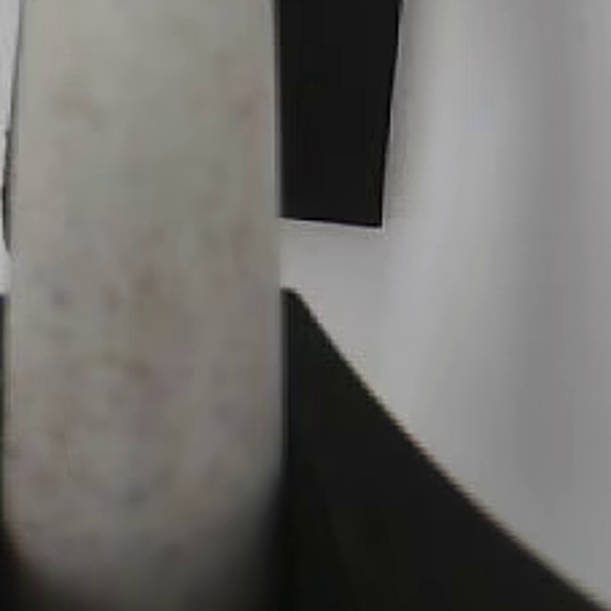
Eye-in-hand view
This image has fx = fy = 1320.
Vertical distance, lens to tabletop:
28 cm
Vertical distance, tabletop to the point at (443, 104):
0 cm
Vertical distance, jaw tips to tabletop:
16 cm
